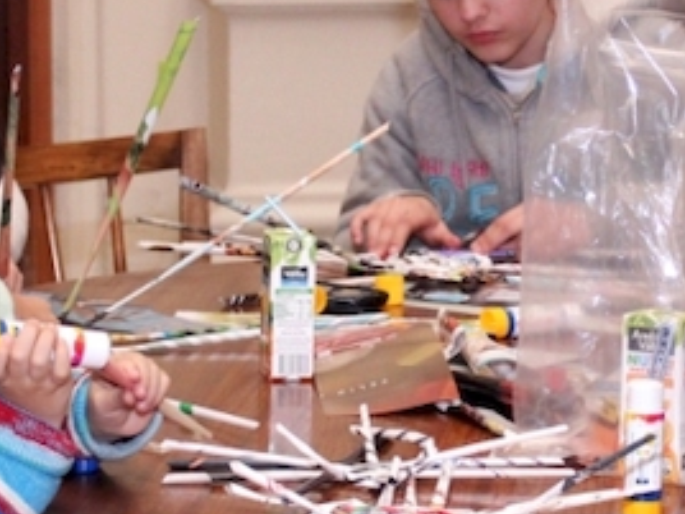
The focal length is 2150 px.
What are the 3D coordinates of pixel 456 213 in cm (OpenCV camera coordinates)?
(15, -6, 289)

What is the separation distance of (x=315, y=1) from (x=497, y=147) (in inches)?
64.4

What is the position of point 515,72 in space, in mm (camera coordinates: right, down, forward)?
(229, -245, 2872)

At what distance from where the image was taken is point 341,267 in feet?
8.34

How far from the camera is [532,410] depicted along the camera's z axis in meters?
1.89

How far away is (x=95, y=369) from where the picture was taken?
171 cm

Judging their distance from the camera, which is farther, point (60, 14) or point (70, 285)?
point (60, 14)

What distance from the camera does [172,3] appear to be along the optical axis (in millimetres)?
4673

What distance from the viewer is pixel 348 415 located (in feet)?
6.36

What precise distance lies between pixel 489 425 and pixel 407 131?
3.56 feet

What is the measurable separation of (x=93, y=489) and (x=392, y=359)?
0.43m

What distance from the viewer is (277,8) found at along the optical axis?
4.45 metres

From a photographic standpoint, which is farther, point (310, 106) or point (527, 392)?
point (310, 106)

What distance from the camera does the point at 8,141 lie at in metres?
2.15

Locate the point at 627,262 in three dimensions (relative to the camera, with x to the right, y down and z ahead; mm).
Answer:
(244, 4, 1878)

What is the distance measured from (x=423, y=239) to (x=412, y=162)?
0.29 meters

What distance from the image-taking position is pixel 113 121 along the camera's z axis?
185 inches

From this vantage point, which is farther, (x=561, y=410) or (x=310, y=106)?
(x=310, y=106)

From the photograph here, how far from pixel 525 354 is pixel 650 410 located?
217mm

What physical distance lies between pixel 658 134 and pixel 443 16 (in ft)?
3.11

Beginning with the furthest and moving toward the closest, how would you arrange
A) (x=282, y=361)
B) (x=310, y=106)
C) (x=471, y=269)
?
1. (x=310, y=106)
2. (x=471, y=269)
3. (x=282, y=361)

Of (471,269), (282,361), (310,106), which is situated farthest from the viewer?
(310,106)

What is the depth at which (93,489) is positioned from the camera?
5.69ft
